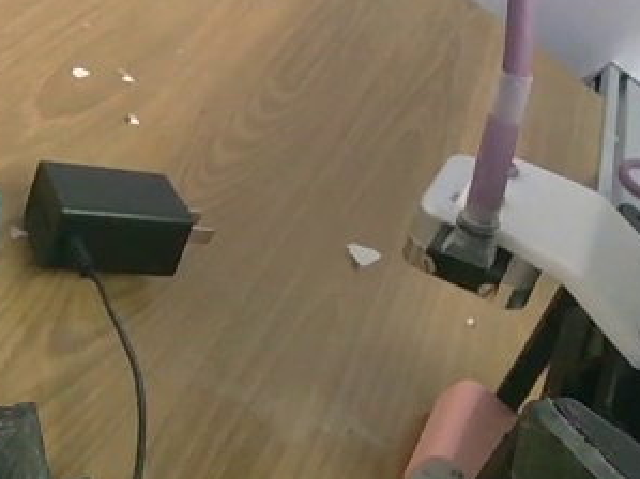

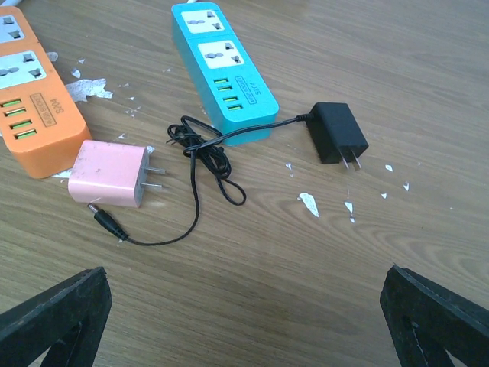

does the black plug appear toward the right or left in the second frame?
right
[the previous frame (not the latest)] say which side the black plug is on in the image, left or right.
left
